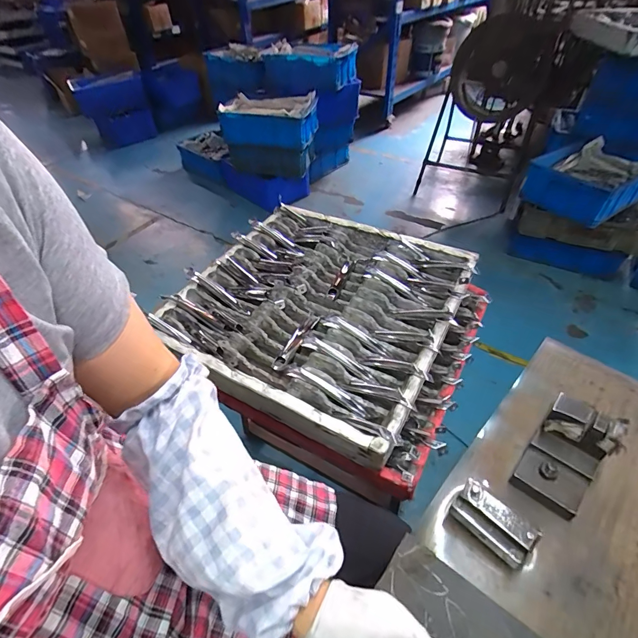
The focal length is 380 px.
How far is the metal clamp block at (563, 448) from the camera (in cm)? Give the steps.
Opposite edges: (593, 407), (536, 500)
Real size ≈ 11.5 cm
Apparent size = sqrt((593 - 536)^2 + (500 - 407)^2) = 109 px
Depth = focal length * real size / apparent size = 380 * 11.5 / 109 = 40.1 cm
